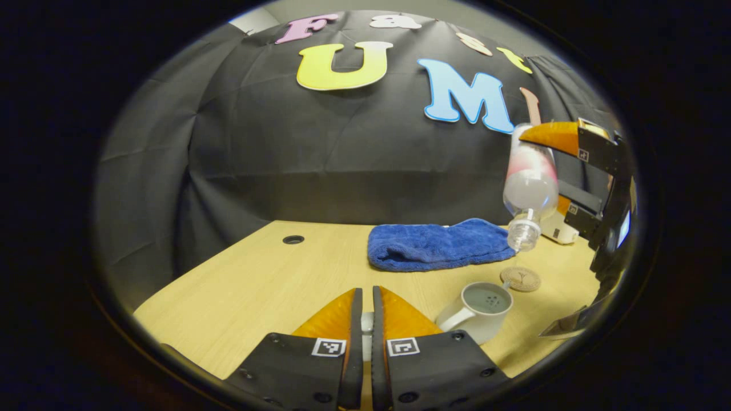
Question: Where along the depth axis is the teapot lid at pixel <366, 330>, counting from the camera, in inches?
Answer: 3 inches

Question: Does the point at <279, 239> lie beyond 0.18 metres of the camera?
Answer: yep

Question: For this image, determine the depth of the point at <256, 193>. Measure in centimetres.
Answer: 55 centimetres

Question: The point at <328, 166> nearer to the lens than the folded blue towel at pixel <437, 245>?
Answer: nope

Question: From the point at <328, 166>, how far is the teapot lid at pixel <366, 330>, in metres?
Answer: 0.51 metres

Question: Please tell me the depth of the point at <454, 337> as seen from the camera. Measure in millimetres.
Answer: 57 millimetres

